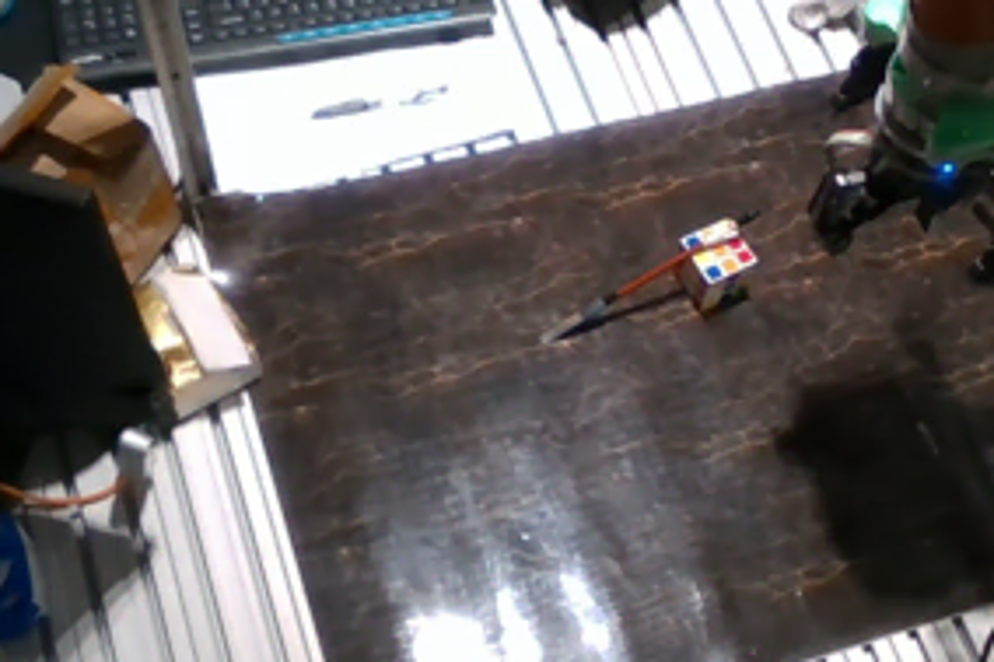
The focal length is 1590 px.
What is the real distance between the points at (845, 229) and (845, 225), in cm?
0.5
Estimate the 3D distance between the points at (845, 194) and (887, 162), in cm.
4.2
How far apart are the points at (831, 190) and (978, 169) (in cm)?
12.6
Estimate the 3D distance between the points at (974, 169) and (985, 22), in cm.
25.8
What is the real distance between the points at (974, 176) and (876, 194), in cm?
8.9
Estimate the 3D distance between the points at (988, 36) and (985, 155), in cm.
23.3
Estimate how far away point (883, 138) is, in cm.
120.3
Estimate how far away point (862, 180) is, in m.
1.24
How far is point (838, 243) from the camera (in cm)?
130.7
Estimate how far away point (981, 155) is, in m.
1.26
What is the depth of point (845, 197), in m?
1.24
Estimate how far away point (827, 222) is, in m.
1.26
